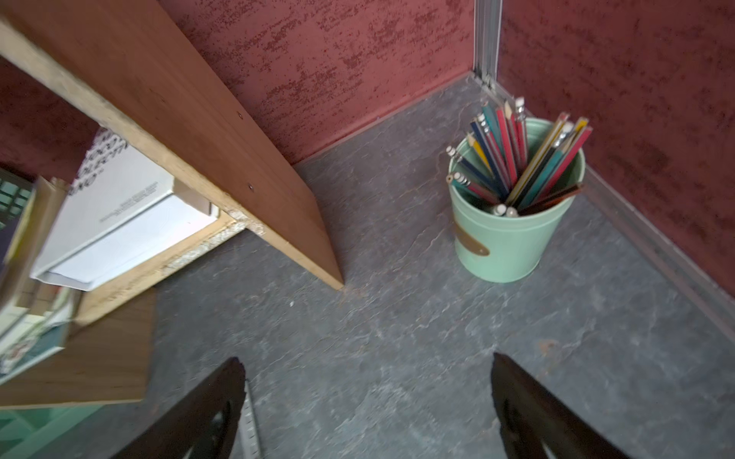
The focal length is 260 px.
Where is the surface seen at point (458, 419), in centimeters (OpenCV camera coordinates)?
(10.6, 20.0, 28.6)

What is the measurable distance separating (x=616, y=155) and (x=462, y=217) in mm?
277

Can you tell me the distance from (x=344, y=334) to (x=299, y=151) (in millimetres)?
378

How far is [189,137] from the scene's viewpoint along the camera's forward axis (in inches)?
7.91

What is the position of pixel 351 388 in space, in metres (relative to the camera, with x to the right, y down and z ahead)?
(-0.015, 0.197, 0.336)

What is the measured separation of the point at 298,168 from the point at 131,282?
1.192 ft

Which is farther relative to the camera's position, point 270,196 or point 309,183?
point 309,183

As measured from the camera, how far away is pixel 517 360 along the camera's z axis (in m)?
0.292

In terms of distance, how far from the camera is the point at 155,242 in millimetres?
238

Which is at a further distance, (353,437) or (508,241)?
(353,437)

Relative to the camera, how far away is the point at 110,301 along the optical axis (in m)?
0.243

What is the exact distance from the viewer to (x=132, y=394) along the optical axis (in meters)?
0.414

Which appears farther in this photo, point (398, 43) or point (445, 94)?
point (445, 94)

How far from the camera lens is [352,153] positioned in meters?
0.529

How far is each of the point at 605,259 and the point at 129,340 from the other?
72.5 centimetres

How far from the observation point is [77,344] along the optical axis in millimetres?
381

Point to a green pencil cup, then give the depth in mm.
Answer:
(512, 234), 220 mm

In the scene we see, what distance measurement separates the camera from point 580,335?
0.283 m
